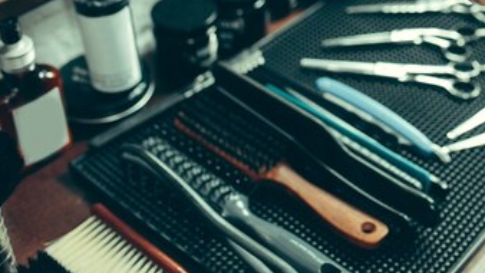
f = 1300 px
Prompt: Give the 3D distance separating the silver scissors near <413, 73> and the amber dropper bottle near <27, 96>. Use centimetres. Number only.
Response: 29.2

